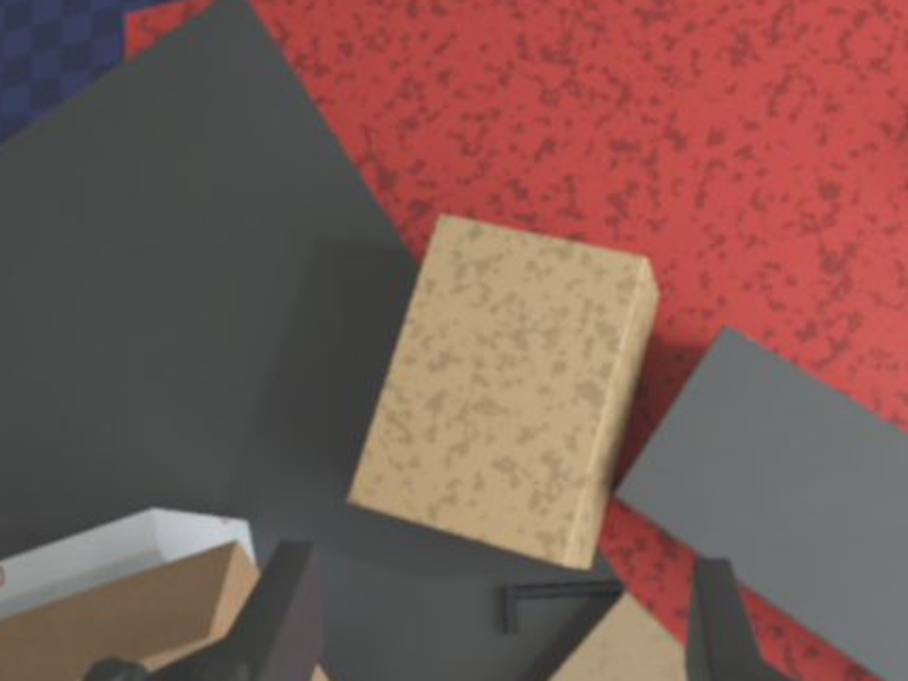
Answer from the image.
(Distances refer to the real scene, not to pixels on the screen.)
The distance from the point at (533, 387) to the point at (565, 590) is 7 cm.
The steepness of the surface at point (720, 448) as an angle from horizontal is 0 deg.
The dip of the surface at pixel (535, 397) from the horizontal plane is 0 deg.
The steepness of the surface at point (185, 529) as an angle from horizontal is 90 deg.
